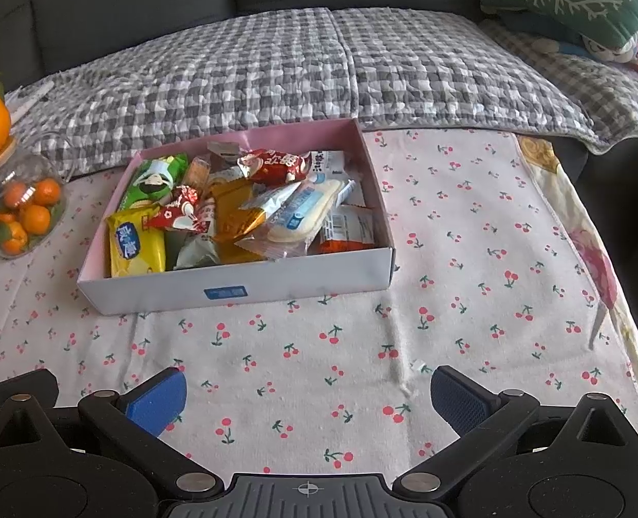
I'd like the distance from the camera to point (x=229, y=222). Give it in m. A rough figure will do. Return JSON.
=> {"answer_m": 0.28}
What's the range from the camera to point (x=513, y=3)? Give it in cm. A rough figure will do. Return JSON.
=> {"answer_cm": 56}
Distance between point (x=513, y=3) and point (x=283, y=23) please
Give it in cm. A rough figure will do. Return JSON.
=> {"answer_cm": 46}
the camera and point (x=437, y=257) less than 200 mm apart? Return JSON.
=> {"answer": false}
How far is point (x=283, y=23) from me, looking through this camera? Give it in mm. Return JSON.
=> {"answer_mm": 629}
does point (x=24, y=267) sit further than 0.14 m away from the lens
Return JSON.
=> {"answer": true}
